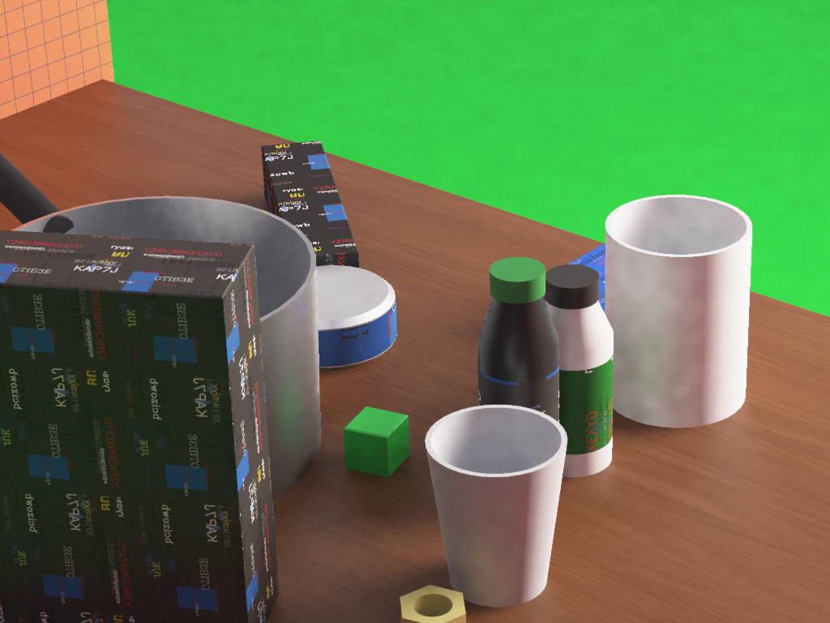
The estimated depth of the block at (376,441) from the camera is 4.2 feet.
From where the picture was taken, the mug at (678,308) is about 4.3 feet away.
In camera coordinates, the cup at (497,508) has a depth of 3.7 feet.
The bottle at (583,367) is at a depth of 4.1 feet.
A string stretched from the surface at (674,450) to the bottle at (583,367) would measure 0.3 feet.
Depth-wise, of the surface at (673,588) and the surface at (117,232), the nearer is the surface at (673,588).
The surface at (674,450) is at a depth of 4.3 feet.
